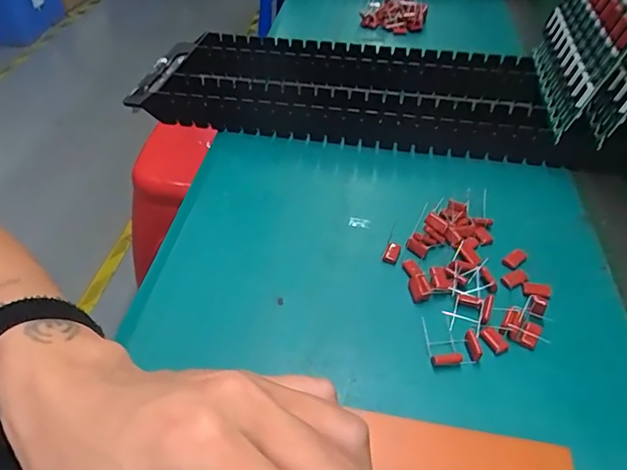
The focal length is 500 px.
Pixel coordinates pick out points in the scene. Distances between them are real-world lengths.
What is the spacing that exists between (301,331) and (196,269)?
0.277 ft

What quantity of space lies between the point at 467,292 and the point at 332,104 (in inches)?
8.00

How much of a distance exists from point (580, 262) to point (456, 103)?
172mm

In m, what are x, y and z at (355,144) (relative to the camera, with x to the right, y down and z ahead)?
(0.036, -0.079, 0.439)

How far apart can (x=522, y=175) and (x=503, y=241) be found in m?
0.089

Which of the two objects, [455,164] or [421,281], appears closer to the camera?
[421,281]

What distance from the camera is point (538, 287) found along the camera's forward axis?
321 mm

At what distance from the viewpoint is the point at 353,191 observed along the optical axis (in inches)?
15.80

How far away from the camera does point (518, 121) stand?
16.60 inches

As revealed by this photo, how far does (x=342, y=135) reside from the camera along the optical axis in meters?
0.437

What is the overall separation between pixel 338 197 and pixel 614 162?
22.6 centimetres

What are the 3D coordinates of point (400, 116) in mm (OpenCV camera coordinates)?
(72, -98, 418)

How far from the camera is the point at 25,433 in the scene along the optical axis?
189 millimetres

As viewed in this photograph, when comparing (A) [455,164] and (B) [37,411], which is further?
(A) [455,164]

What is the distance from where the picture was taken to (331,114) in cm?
42.5

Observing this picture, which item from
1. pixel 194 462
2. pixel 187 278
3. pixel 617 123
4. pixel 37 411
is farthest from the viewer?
pixel 617 123

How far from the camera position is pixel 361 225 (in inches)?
14.52

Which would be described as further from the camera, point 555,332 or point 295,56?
point 295,56

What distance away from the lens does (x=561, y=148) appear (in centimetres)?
40.5

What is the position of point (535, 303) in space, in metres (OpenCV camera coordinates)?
(0.130, 0.040, 0.299)

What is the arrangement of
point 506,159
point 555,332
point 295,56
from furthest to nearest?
point 295,56
point 506,159
point 555,332

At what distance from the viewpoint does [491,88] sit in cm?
48.4

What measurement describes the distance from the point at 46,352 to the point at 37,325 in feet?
0.064
